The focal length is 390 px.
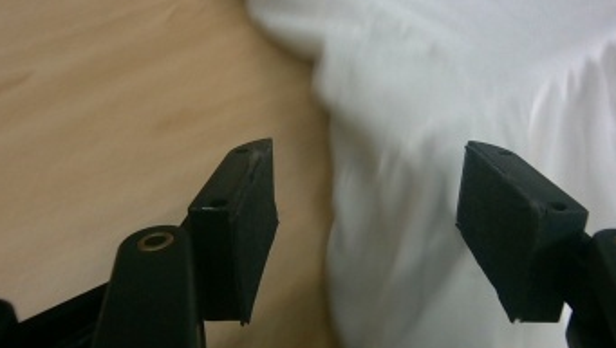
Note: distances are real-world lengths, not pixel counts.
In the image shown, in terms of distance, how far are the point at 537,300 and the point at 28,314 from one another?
0.149 m

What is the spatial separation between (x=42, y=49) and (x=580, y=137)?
0.248 m

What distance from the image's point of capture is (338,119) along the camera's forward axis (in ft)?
0.549

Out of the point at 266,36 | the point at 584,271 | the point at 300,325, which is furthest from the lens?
the point at 266,36

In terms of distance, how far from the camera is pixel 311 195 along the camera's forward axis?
0.516 feet

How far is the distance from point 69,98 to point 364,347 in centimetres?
15.6

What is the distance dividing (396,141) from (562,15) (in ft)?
0.453

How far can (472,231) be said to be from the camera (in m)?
0.098

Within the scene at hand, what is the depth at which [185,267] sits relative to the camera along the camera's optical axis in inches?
2.58

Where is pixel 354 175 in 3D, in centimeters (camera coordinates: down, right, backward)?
(0.1, 1.9, -15.5)

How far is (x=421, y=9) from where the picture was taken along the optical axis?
7.92 inches

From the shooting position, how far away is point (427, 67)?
0.592ft

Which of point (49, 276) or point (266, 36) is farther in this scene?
point (266, 36)

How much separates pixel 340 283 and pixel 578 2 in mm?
213

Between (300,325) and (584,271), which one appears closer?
(584,271)

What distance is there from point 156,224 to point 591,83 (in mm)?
207

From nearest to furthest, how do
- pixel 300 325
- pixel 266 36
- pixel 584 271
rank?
pixel 584 271 < pixel 300 325 < pixel 266 36

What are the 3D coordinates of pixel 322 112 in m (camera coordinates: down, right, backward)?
(-0.028, 0.007, -0.175)

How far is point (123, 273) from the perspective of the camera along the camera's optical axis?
0.065m

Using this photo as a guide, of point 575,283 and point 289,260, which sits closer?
point 575,283

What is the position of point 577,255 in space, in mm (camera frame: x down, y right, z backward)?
(15, 50, -70)

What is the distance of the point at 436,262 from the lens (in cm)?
12.4

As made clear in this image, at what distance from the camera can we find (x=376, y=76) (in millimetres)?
176
